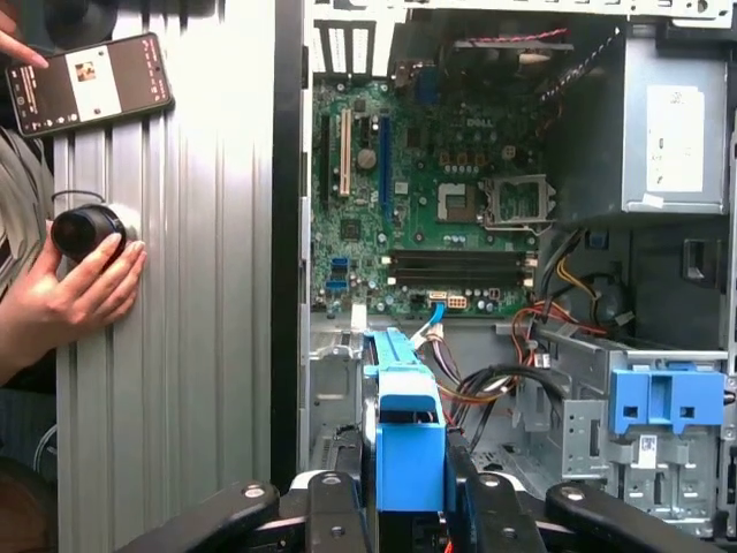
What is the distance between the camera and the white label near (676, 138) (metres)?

about 0.337 m

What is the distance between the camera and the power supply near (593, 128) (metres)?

about 0.380 m

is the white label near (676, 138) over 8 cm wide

no

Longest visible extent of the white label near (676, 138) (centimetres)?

about 7.9 cm

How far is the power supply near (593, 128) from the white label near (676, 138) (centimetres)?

about 6.4 cm

